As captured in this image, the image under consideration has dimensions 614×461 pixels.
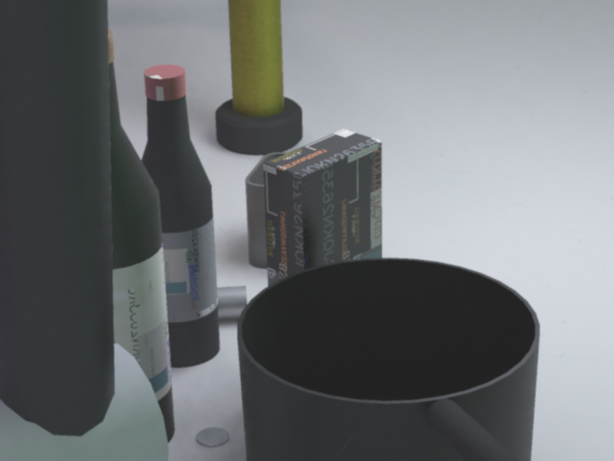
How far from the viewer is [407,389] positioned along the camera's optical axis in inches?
48.64

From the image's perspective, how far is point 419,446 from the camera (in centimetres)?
103.3

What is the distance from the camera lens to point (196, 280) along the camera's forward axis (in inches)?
49.84

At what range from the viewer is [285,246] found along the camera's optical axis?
1.194 meters

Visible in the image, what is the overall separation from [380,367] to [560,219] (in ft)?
1.169

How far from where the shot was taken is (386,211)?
1.543m

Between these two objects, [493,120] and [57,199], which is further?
[493,120]

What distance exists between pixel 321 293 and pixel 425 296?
7.5 centimetres

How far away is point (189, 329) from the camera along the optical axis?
1.280 metres

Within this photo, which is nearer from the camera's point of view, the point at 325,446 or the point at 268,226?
the point at 325,446

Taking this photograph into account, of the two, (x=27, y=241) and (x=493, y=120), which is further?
(x=493, y=120)

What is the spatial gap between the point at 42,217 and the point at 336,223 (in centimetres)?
36.2

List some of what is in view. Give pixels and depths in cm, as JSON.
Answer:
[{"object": "pot", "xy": [388, 357], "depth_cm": 122.7}, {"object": "coin", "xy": [212, 437], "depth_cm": 119.8}]

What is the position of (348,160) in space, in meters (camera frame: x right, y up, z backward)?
(0.030, 0.050, -1.191)

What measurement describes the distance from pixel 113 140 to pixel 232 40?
0.569m

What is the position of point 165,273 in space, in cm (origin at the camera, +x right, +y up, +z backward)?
(-10.6, -3.2, -125.8)

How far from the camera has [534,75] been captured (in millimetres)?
1859

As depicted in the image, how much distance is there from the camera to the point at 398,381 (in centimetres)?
123.4
